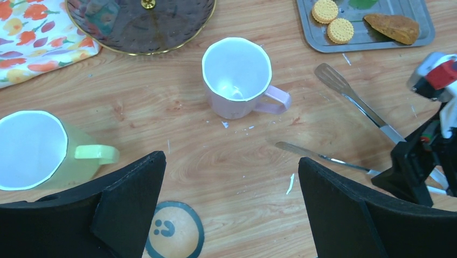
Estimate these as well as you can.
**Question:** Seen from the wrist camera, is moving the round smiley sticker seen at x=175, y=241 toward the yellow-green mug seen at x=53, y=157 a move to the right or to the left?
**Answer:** left

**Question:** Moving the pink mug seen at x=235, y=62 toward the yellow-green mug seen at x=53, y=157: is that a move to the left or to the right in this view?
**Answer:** left

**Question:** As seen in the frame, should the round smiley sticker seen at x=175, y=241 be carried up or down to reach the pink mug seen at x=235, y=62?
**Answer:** up

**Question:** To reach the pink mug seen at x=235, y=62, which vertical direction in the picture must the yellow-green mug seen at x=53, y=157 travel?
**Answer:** up

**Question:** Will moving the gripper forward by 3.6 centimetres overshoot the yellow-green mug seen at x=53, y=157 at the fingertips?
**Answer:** nope

